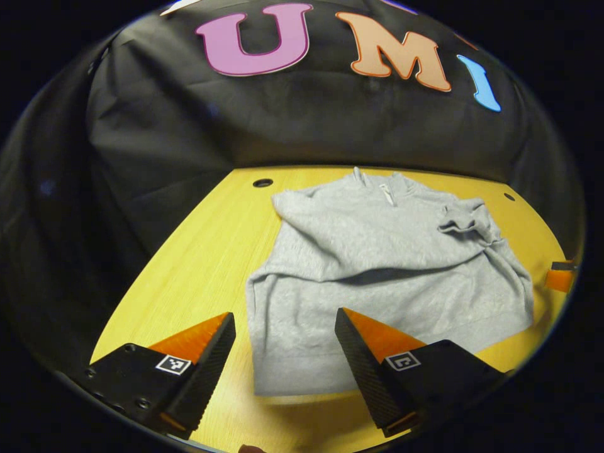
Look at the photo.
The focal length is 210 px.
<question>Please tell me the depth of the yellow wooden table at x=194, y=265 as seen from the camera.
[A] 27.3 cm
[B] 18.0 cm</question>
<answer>[A] 27.3 cm</answer>
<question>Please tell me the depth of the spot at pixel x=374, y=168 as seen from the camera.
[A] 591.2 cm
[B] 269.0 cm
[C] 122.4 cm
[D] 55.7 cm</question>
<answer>[D] 55.7 cm</answer>
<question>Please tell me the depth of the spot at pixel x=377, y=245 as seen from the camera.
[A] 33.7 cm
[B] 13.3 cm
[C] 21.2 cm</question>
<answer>[C] 21.2 cm</answer>
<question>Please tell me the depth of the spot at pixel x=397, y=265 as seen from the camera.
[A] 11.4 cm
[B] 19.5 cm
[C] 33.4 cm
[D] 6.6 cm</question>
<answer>[B] 19.5 cm</answer>
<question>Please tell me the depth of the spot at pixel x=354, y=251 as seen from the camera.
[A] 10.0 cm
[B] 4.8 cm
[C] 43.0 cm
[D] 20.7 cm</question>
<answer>[D] 20.7 cm</answer>
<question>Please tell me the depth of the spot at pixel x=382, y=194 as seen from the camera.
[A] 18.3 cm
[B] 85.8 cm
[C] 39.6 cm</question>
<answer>[C] 39.6 cm</answer>
